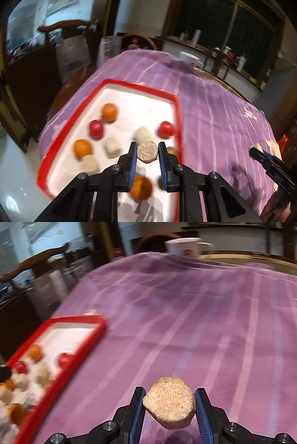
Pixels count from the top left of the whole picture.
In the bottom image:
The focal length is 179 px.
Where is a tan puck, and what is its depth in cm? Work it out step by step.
Location: (170, 407)
Edges: (153, 384), (191, 422)
Span in pixels = √((191 − 153)² + (422 − 384)²) = 54 px
Actual span ≈ 3.4 cm
Distance from the camera = focal length × actual span / span in pixels = 179 × 3.4 / 54 = 11.3 cm
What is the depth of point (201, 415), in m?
0.09
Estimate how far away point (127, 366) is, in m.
0.25
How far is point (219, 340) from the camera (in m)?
0.25
